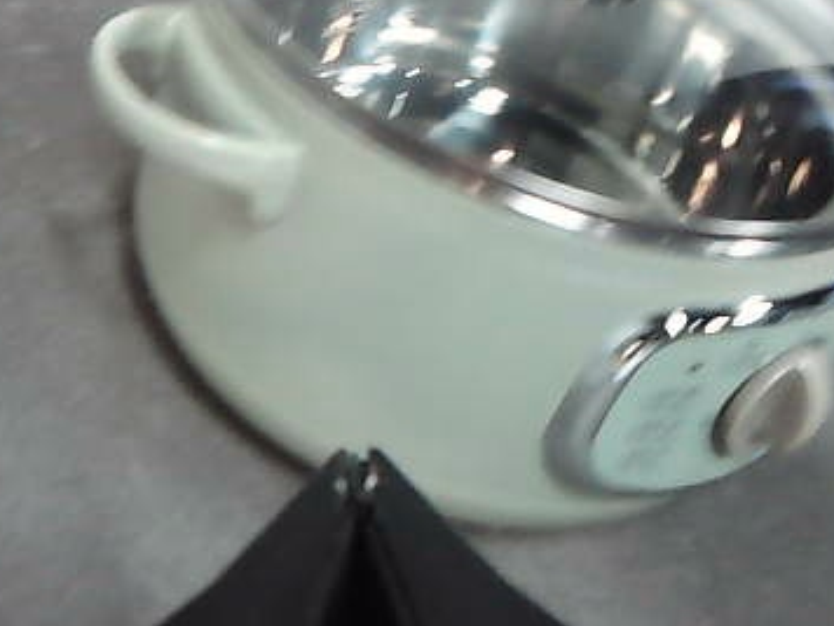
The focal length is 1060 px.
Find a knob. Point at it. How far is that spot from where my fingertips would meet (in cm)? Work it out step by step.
Where the fingertips would meet: at (357, 486), depth ≈ 13.3 cm
Knob: at (778, 409), depth ≈ 30.2 cm
Forward = object depth - fingertip depth = 30.2 - 13.3 = 16.9 cm
Right of the fingertips ≈ 11.9 cm
Down from the fingertips ≈ 1.2 cm
Total distance = √(forward² + right² + down²) = √(16.9² + 11.9² + 1.2²) = 20.7 cm
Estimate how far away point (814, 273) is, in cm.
28.4
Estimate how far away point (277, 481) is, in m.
0.352
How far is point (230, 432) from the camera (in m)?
0.362
